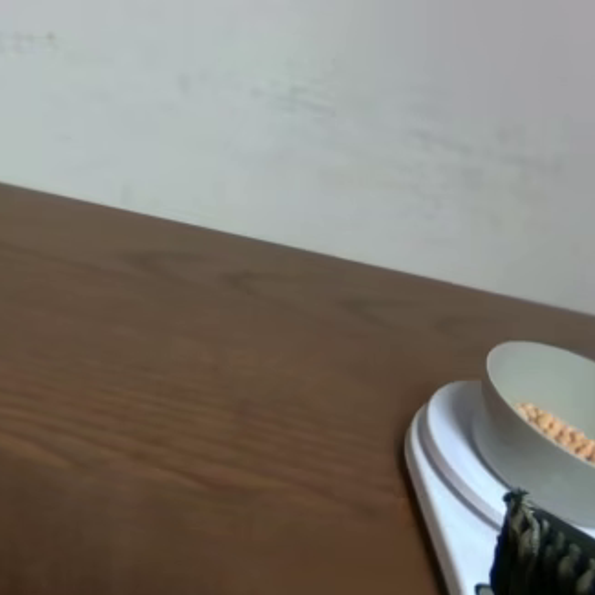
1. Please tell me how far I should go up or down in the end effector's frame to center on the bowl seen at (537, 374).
Shift 4.7 inches down.
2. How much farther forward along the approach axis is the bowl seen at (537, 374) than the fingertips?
Around 10.1 inches to go.
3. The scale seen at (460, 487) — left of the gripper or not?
no
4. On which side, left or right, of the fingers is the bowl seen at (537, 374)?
The bowl seen at (537, 374)? right.
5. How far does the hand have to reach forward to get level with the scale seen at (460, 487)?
7.2 inches or so.
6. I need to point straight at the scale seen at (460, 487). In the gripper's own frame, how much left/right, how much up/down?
Shift 5.1 inches right and 5.8 inches down.
